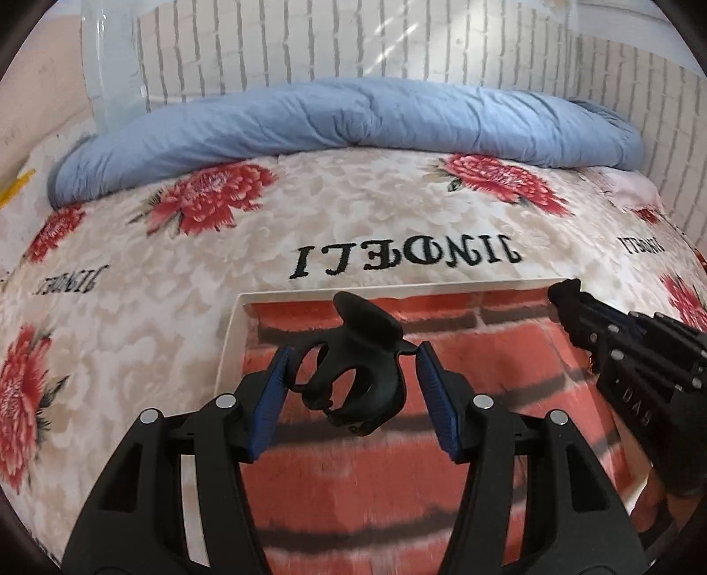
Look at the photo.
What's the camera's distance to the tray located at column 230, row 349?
18.0 centimeters
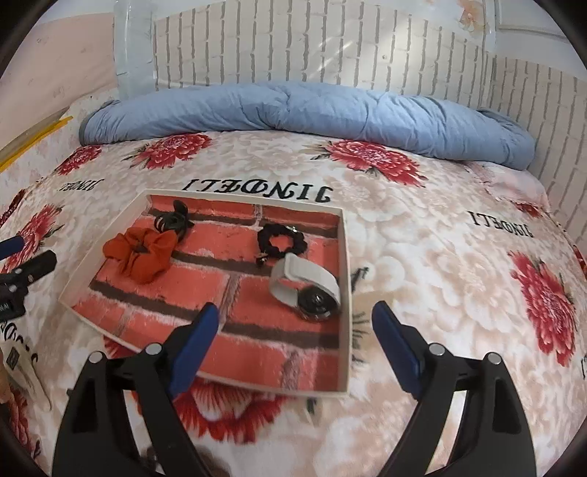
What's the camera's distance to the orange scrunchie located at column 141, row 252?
22.7 centimeters
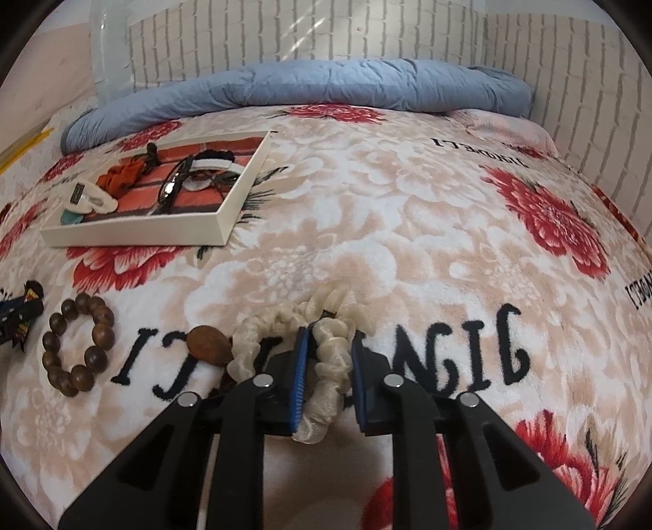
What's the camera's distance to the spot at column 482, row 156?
41.8 centimeters
